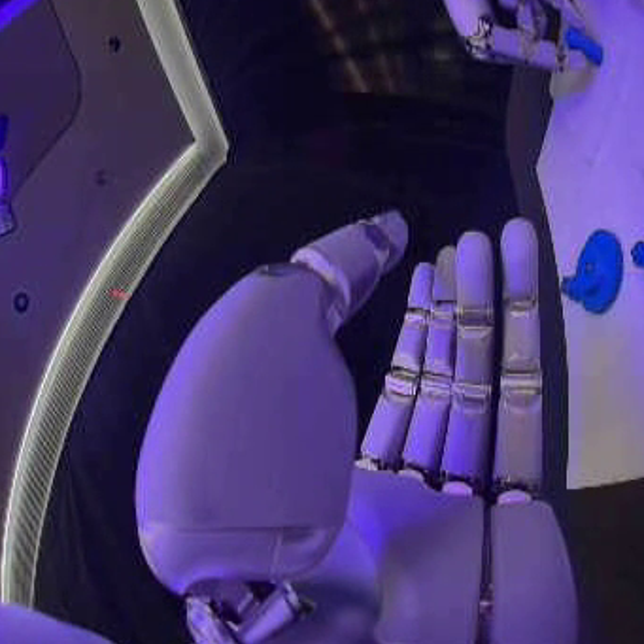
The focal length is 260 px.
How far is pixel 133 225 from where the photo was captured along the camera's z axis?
115.6cm

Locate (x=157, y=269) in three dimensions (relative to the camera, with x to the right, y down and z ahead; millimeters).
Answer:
(-892, -224, 1214)

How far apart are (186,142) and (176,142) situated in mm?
60

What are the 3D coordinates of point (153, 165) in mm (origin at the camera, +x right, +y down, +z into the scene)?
(-989, -715, 1199)

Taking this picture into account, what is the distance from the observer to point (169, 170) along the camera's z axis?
49.60 inches

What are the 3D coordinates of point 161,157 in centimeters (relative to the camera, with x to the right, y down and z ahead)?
(-95.8, -76.0, 121.9)

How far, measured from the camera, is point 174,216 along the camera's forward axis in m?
1.315

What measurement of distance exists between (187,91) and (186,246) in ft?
2.753

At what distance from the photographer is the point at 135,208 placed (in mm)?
1167

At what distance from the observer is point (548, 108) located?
224mm

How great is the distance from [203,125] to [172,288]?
879 millimetres

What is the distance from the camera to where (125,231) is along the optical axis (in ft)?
3.713

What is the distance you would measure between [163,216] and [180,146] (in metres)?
0.365

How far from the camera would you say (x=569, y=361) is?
186 mm

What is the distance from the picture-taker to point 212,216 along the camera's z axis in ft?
3.999

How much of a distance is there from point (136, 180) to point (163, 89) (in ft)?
1.586

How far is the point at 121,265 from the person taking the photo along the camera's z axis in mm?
1136
